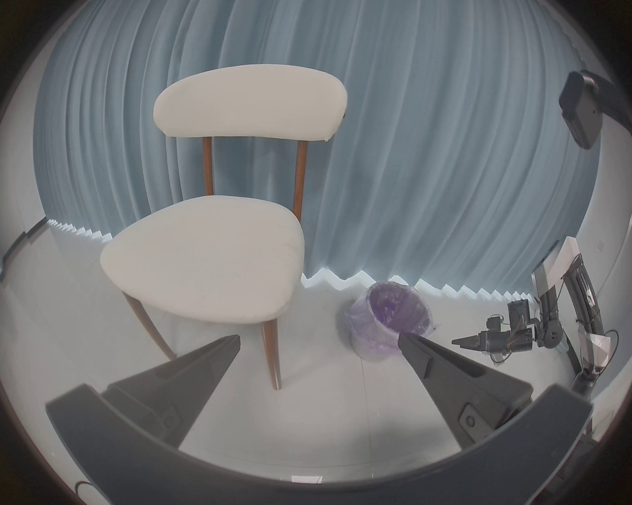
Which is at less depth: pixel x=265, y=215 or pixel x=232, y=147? Pixel x=265, y=215
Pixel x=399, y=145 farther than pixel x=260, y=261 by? Roughly 265 mm
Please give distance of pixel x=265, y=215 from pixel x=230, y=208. Roughly 96 mm
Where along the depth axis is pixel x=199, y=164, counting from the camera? Roughly 520 mm
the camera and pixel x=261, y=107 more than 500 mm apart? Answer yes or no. No
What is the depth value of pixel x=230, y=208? Roughly 395 mm
